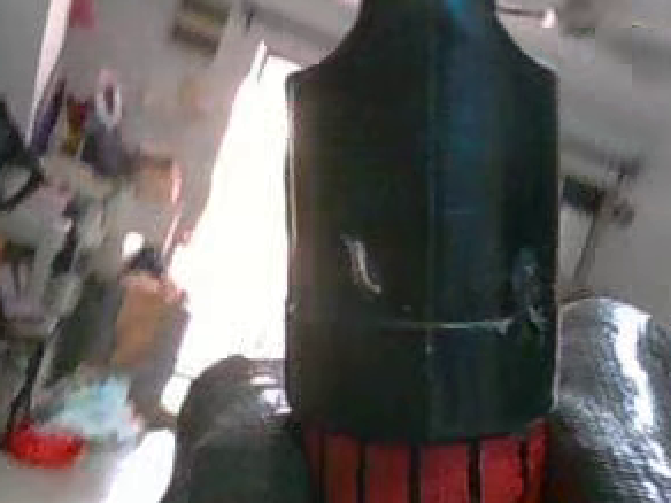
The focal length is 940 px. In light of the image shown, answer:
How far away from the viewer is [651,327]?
90 mm

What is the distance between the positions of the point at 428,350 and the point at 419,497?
1.2cm

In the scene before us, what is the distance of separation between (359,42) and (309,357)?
0.024 m

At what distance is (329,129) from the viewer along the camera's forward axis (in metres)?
0.070

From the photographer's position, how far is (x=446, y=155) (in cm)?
6.7

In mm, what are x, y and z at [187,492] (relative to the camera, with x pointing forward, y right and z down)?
(69, -11, 18)

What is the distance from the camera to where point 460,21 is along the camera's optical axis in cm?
6.7

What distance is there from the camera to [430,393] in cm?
6.8

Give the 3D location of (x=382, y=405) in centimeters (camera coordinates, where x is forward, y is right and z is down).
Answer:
(6.9, 0.4, 1.2)

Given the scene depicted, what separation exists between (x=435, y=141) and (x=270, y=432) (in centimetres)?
2.7

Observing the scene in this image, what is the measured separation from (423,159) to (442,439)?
20mm

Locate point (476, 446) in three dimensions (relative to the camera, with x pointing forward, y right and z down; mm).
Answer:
(69, 11, 15)

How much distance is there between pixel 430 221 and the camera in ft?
0.221

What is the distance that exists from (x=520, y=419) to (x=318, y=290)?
0.018 metres

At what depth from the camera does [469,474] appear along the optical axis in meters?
0.070

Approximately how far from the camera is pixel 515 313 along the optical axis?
2.73 inches

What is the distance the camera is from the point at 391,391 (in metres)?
0.069
